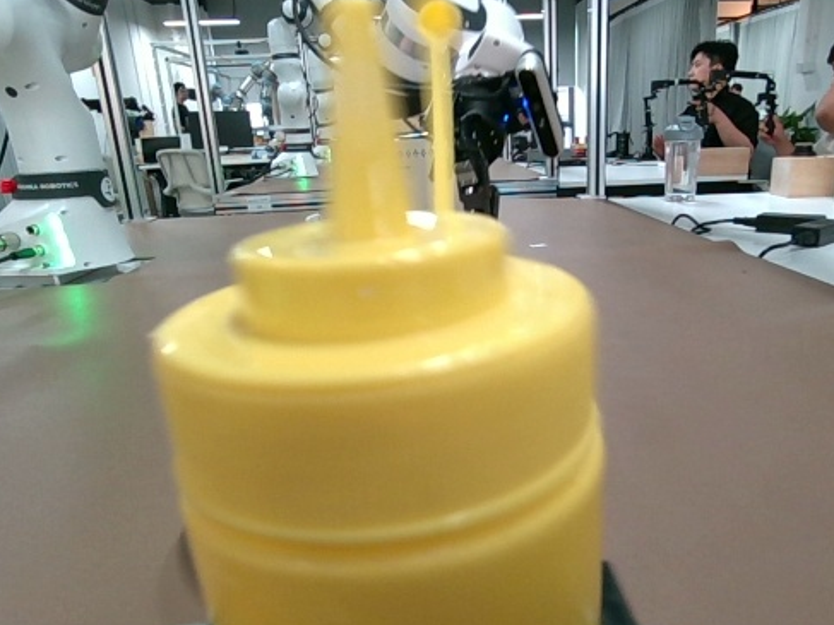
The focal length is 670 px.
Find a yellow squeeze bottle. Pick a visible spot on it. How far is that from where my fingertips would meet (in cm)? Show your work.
Where the fingertips would meet: at (441, 588), depth ≈ 16.4 cm
Yellow squeeze bottle: at (381, 403), depth ≈ 7.0 cm
Forward = object depth - fingertip depth = 7.0 - 16.4 = -9.4 cm
Right of the fingertips ≈ 0.0 cm
Down from the fingertips ≈ -5.4 cm
Straight-line distance = sqrt(forward^2 + right^2 + down^2) = sqrt((-9.4)^2 + 0.0^2 + (-5.4)^2) = 10.8 cm
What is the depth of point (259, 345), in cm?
7.7
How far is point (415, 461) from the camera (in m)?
0.073
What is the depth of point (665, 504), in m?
0.340
